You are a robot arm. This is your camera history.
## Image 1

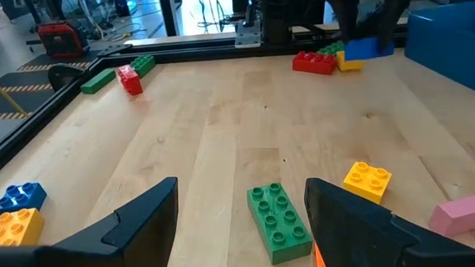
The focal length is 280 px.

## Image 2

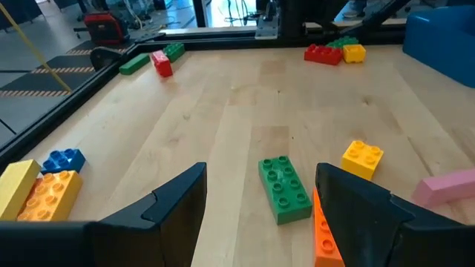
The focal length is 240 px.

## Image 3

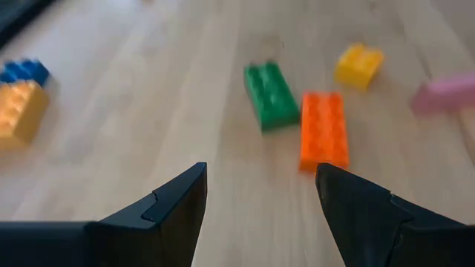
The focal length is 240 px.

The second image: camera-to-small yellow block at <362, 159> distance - 240 mm
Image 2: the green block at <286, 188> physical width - 34 mm
